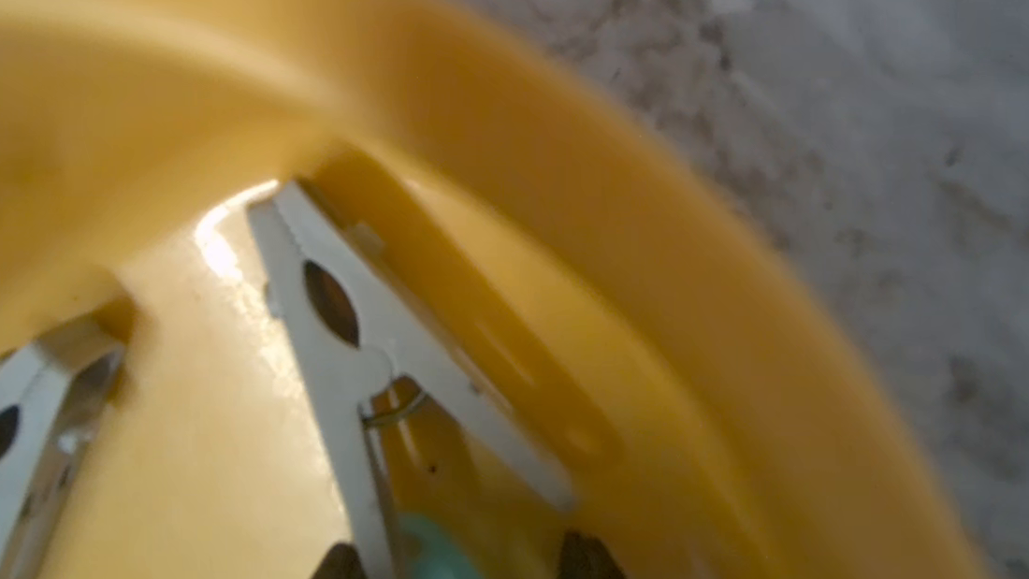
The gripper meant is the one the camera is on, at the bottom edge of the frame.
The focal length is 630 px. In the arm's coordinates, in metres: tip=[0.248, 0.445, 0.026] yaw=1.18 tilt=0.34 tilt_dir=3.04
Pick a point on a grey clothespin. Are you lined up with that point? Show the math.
Grey clothespin: at (5, 455)
Spot straight below the gripper: (473, 574)
Offset right in the image ≈ -0.068 m
Offset up in the image ≈ 0.018 m
Image right, in the arm's axes = (cos(yaw), sin(yaw)) = (cos(1.18), sin(1.18)) = (0.381, 0.925)
Image up, in the arm's axes = (-sin(yaw), cos(yaw)) = (-0.925, 0.381)
Move = offset right × image right + offset up × image up = -0.068 × (0.381, 0.925) + 0.018 × (-0.925, 0.381) = (-0.043, -0.056) m
New position = tip + move = (0.248, 0.445) + (-0.043, -0.056) = (0.205, 0.389) m
Distance to move = √((-0.043)² + (-0.056)²) = 0.071 m
Lined up (within 0.02 m)? 0.071 ≥ 0.02, so no
